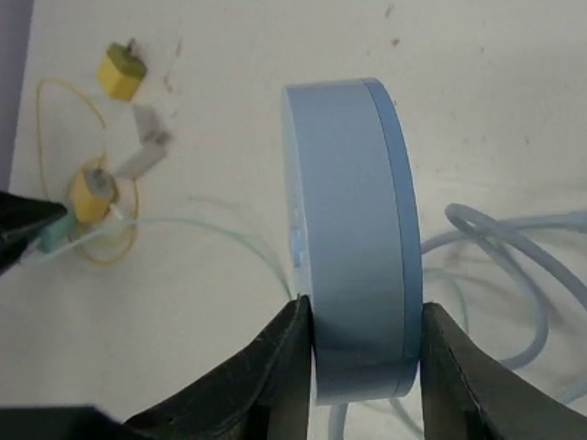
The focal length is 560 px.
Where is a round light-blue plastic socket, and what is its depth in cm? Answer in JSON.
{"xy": [353, 216], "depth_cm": 13.2}
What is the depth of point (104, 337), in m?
0.600
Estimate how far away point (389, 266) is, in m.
0.131
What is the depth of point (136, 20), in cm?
60.1
